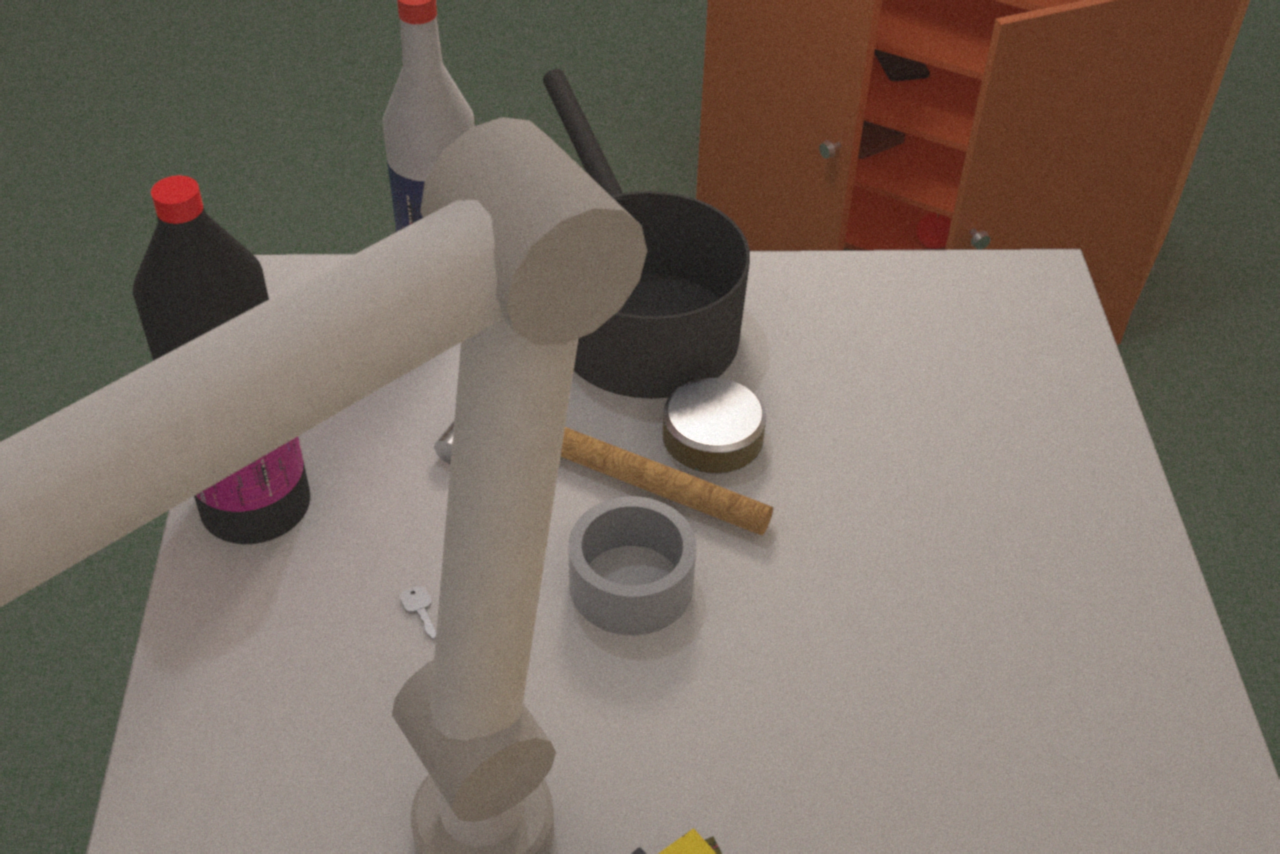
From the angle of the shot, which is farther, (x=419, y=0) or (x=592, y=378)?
(x=592, y=378)

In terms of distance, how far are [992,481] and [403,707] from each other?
55.7 centimetres

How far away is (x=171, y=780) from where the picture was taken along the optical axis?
1.013 metres

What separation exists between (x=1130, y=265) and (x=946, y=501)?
4.016 ft

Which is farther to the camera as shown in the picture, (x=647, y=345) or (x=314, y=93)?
(x=314, y=93)

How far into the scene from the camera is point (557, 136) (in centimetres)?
278.0

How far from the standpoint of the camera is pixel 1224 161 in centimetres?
276.9

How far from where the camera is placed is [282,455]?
1.114 m

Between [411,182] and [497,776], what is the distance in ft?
1.849

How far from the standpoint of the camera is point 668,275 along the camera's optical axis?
54.45 inches

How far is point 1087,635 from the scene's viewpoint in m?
1.113

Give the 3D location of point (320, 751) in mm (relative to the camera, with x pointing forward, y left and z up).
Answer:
(1031, 223, -226)

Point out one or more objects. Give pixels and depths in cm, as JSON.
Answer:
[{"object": "pot", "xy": [668, 284], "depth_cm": 137.4}, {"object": "can", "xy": [713, 426], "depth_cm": 120.6}]

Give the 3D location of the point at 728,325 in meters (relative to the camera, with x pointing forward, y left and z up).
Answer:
(1.257, -0.075, 0.086)

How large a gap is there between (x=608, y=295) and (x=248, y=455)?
0.171m

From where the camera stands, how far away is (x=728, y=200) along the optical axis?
2.552m

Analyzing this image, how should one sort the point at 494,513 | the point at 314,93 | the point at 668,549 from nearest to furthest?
the point at 494,513 < the point at 668,549 < the point at 314,93

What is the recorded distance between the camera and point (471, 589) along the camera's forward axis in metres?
0.776
